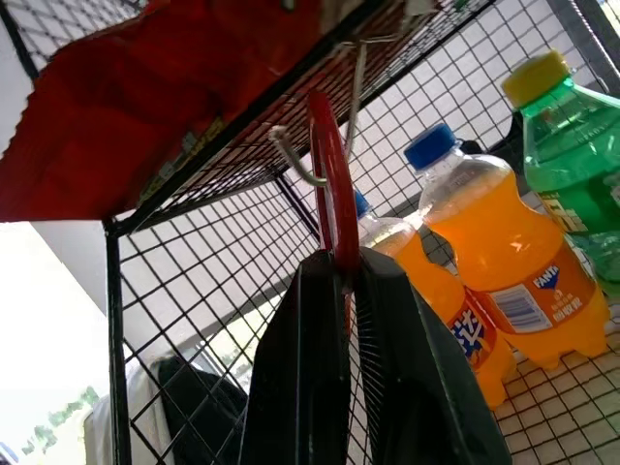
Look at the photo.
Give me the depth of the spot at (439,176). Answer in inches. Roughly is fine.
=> Its depth is about 9 in.
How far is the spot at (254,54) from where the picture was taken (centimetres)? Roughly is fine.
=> Depth: 9 cm.
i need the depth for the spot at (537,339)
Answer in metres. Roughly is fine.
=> Looks like 0.22 m.
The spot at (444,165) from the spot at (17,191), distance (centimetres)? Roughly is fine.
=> Somewhere around 20 cm.
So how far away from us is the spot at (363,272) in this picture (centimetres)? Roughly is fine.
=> Around 8 cm.
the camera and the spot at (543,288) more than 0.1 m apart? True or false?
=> true
